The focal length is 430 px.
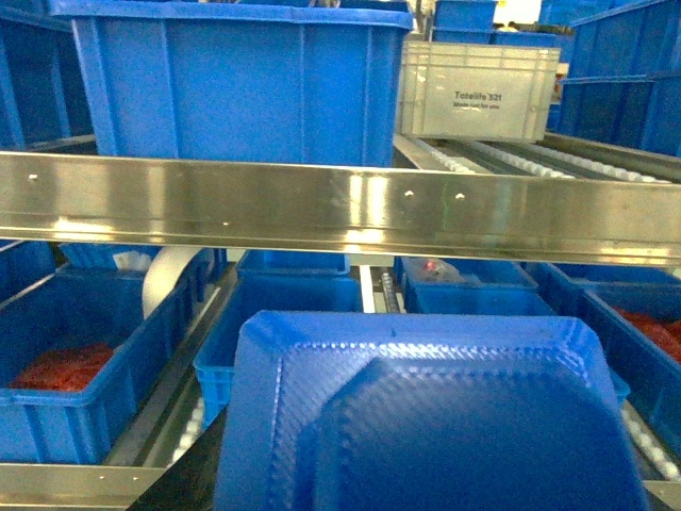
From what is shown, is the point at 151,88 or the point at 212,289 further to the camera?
the point at 212,289

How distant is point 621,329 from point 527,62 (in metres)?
0.683

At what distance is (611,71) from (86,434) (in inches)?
55.10

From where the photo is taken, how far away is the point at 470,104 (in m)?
1.085

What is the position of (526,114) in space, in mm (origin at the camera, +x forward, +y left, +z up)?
(1096, -451, 389)

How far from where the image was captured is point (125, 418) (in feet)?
2.746

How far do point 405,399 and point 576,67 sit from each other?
1.426 meters

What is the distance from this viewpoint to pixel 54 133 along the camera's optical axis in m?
0.581

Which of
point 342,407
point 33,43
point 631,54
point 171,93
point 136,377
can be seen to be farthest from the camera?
point 631,54

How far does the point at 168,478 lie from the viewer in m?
0.078

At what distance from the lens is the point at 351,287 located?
116.6cm

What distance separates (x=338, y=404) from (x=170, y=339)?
1.086 meters

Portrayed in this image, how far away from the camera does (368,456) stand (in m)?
0.060

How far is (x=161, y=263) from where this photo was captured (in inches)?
42.89

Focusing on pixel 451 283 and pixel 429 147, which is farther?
pixel 451 283

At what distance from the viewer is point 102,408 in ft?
2.423

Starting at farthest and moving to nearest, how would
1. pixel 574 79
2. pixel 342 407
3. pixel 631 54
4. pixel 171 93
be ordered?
pixel 574 79 → pixel 631 54 → pixel 171 93 → pixel 342 407

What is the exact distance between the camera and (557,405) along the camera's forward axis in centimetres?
6.5

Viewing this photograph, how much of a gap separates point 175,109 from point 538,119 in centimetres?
95.7

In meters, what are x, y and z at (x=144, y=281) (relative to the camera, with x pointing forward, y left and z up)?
(1.091, 0.522, -0.039)

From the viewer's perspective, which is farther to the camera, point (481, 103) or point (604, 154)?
point (481, 103)

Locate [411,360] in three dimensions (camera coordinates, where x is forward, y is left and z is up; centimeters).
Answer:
(7.0, -1.0, -1.5)

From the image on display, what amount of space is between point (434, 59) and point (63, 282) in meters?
1.087
